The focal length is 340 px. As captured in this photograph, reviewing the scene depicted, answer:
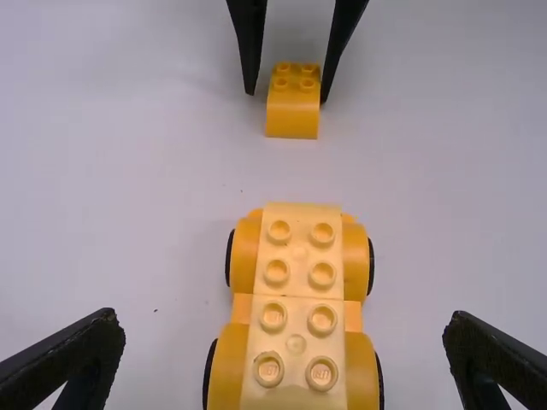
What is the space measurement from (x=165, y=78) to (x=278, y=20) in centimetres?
11.5

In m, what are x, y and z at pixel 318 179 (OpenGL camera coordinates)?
(0.021, 0.016, -0.192)

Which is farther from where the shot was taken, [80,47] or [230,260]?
[80,47]

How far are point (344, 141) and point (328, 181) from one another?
3.4 centimetres

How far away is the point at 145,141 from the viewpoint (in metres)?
0.209

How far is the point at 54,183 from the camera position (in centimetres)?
19.1

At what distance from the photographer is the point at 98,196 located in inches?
7.32

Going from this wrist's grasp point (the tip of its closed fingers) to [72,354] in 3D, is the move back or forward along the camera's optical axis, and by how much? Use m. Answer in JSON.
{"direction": "back", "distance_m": 0.022}

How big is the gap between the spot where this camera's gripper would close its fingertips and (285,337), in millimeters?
14

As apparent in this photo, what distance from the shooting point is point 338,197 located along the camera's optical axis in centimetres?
18.5

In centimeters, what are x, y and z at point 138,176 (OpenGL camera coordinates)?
(-8.3, 1.9, -19.3)

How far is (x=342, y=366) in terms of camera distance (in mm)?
103

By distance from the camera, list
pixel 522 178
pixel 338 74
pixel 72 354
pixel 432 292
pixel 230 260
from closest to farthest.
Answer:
pixel 72 354
pixel 230 260
pixel 432 292
pixel 522 178
pixel 338 74

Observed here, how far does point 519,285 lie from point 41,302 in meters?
0.224

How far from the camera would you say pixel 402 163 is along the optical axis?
0.198m

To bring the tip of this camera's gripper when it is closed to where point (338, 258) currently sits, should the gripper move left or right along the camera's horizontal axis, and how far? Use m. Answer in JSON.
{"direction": "right", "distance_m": 0.020}

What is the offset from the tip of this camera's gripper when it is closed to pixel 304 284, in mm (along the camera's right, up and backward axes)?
(8, 8, -23)

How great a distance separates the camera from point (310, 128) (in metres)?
0.203

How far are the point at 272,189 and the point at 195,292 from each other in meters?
0.069

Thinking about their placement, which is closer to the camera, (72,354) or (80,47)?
(72,354)

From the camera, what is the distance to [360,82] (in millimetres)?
240

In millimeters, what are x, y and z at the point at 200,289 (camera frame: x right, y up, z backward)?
(-38, -38, -156)

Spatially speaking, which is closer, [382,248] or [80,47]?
[382,248]

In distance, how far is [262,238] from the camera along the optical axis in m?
0.127

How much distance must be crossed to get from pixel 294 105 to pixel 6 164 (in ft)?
0.579

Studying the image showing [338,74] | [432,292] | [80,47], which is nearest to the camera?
[432,292]

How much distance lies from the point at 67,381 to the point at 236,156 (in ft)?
0.475
